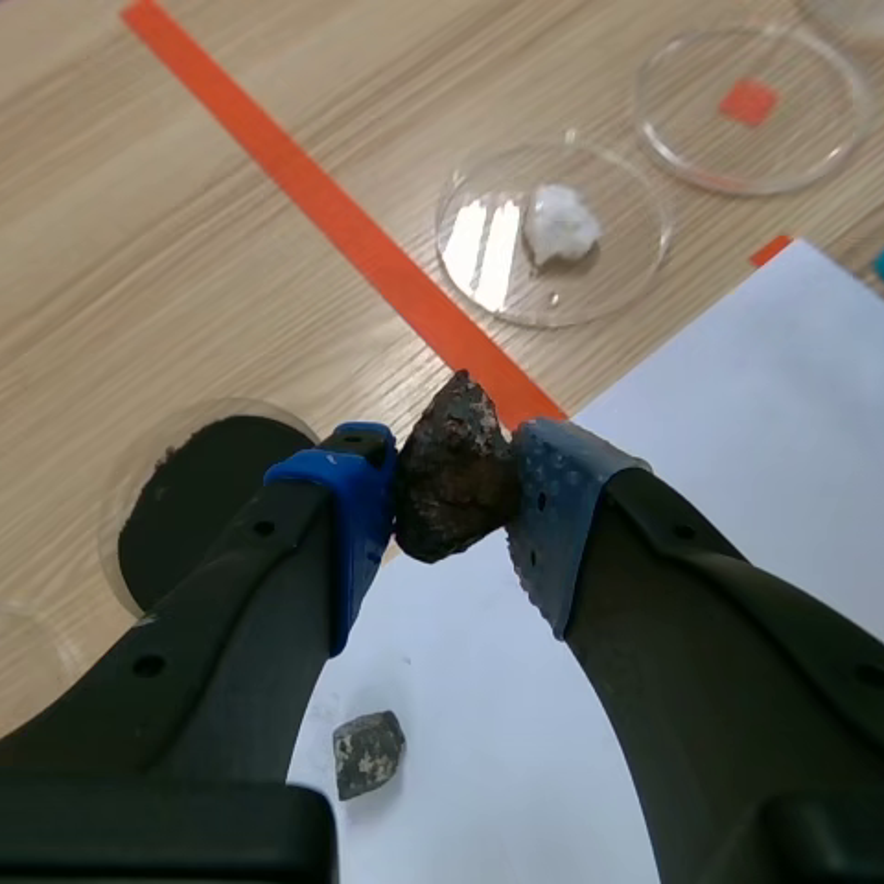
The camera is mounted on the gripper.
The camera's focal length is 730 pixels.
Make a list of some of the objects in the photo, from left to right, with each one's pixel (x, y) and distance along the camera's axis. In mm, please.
clear petri dish: [153, 523]; 264 mm
black powder: [197, 487]; 266 mm
gray rock: [369, 748]; 207 mm
clear petri dish: [481, 249]; 291 mm
white rock: [558, 225]; 275 mm
clear petri dish: [770, 109]; 299 mm

